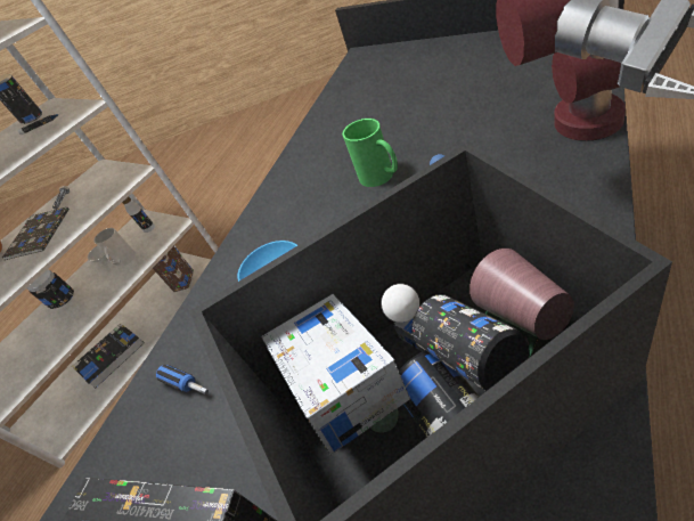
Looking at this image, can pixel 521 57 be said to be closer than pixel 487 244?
Yes

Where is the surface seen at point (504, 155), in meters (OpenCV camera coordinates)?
(0.312, -0.208, 0.936)

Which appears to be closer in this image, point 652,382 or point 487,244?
point 487,244

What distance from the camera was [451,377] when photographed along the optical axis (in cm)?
53.2

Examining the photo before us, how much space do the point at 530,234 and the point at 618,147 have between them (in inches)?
16.45

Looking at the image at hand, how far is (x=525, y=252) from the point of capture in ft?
2.05

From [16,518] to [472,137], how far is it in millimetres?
1593

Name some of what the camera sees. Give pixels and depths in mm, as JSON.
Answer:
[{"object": "screwdriver", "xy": [178, 379], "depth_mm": 769}, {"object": "cup", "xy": [521, 294], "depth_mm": 531}, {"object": "box", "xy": [336, 372], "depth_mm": 514}, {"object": "mug", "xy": [369, 152], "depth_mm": 935}]

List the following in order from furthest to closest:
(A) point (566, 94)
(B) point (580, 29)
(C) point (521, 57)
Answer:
(A) point (566, 94), (C) point (521, 57), (B) point (580, 29)

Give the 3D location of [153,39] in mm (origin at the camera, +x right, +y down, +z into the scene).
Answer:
(-953, -1099, 2539)

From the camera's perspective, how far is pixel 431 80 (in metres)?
1.23

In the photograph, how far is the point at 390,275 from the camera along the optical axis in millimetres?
681

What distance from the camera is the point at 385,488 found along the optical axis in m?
0.37

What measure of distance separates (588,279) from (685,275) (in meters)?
1.02

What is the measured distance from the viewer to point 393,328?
0.73 metres

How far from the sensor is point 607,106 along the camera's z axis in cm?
87.0

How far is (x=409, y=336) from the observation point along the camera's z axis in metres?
0.68

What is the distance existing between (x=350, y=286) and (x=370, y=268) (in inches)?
1.44
